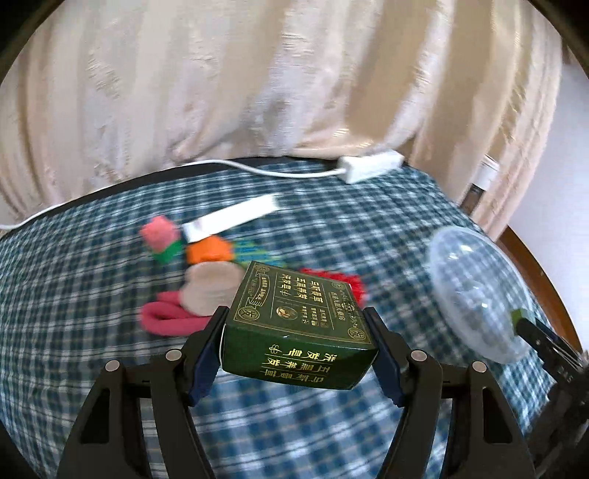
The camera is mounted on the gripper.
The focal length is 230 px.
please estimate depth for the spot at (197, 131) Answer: 32.5cm.
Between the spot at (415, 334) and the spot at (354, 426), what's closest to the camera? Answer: The spot at (354, 426).
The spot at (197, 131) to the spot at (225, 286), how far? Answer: 29.3cm.
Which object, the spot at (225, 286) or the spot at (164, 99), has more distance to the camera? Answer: The spot at (164, 99).
